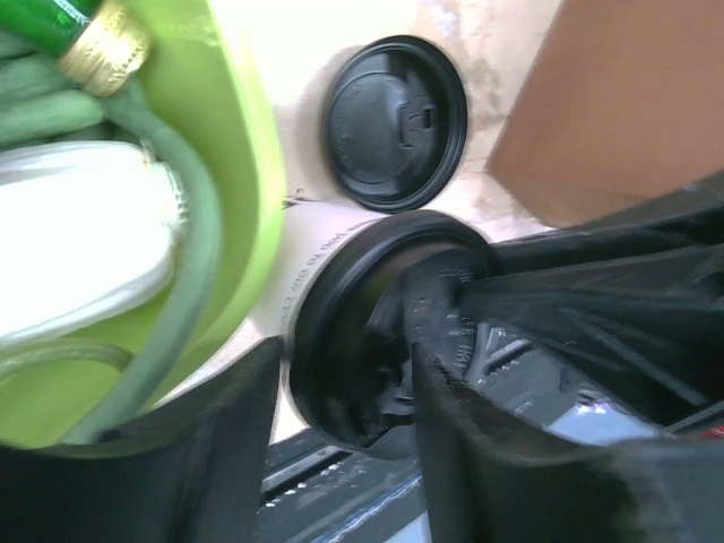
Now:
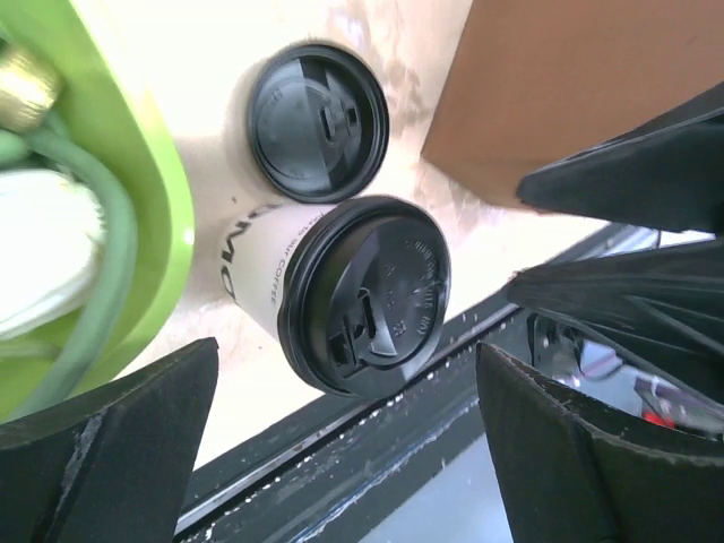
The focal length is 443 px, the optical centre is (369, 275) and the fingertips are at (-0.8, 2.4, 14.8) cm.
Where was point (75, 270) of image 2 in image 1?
[150, 266]
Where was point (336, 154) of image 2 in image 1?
[406, 158]
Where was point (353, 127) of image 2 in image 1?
[428, 130]
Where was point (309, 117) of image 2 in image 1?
[384, 115]
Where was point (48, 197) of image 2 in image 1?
[128, 177]
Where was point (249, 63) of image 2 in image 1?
[332, 50]
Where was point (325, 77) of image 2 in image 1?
[407, 74]
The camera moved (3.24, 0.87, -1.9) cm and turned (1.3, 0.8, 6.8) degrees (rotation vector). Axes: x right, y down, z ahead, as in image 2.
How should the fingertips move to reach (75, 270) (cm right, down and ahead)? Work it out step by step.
Same point in image 1: (150, 266)
Lens distortion: small
Corrected for the turn = (150, 266) rotated by (-1.3, -0.8, -6.8) degrees = (143, 303)
Disparity in x = 143 - 75 = 68 px
Pixels from centre = 143 - 369 = -226 px
Depth = (focal length * move right - pixels from centre * move ahead) / disparity = (443 * 3.24 - (-226) * (-1.9)) / 68 = (1435.32 - 429.4) / 68 = 1005.92 / 68 = 14.8 cm
Right of the camera = (x - centre x) * depth / focal length = (75 - 369) * 14.8 / 443 = -9.8 cm
Down from the camera = (y - centre y) * depth / focal length = (270 - 275) * 14.8 / 443 = -0.2 cm
From the fingertips = (right, down, depth) - fingertips = (-9.8, -0.2, 14.8) - (-0.8, 2.4, 14.8) = (-9.0, -2.6, 0.0) cm
Between the fingers? no
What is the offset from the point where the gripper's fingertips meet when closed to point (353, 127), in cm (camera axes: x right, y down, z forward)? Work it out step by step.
Same point in image 1: (428, 130)
Lens distortion: small
Corrected for the turn = (428, 130) rotated by (-1.3, -0.8, -6.8) degrees = (405, 136)
Disparity in x = 405 - 353 = 52 px
Pixels from centre = 405 - 369 = 36 px
Depth = (focal length * move right - pixels from centre * move ahead) / disparity = (443 * 3.24 - 36 * (-1.9)) / 52 = (1435.32 - (-68.4)) / 52 = 1503.72 / 52 = 28.9 cm
Right of the camera = (x - centre x) * depth / focal length = (353 - 369) * 28.9 / 443 = -1.0 cm
Down from the camera = (y - centre y) * depth / focal length = (127 - 275) * 28.9 / 443 = -9.7 cm
From the fingertips = (right, down, depth) - fingertips = (-1.0, -9.7, 28.9) - (-0.8, 2.4, 14.8) = (-0.2, -12.1, 14.1) cm
Between the fingers? no
